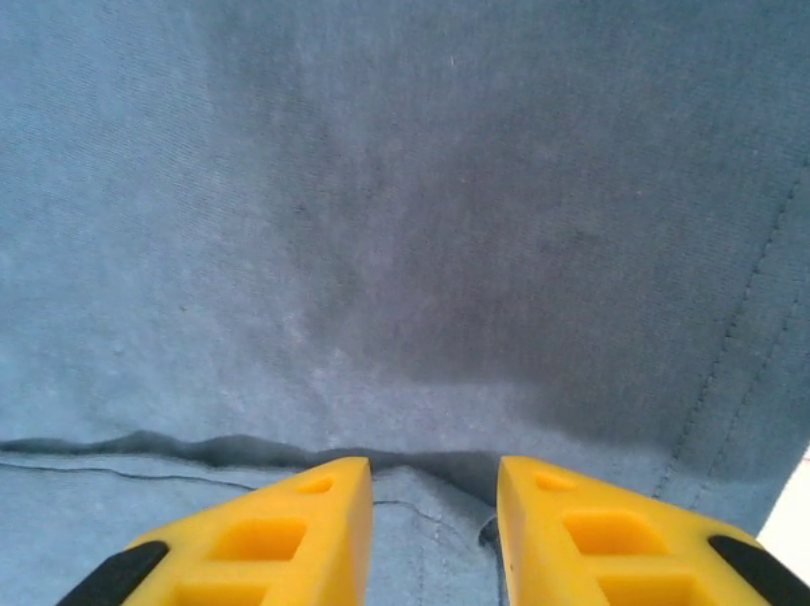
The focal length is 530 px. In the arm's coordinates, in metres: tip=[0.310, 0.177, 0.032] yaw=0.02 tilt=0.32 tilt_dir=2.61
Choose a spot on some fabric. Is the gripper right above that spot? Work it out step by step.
Fabric: at (437, 217)
Where the gripper would land: (459, 422)
Offset right in the picture ≈ -0.004 m
Offset up in the picture ≈ 0.044 m
Picture right, in the arm's axes = (cos(yaw), sin(yaw)) = (cos(0.02), sin(0.02)) = (1.000, 0.020)
Picture up, in the arm's axes = (-sin(yaw), cos(yaw)) = (-0.020, 1.000)
Move = offset right × picture right + offset up × picture up = -0.004 × (1.000, 0.020) + 0.044 × (-0.020, 1.000) = (-0.005, 0.044) m
New position = tip + move = (0.310, 0.177) + (-0.005, 0.044) = (0.305, 0.221) m
Length of the move = √((-0.005)² + 0.044²) = 0.044 m
Lined up (within 0.02 m)? 0.044 ≥ 0.02, so no
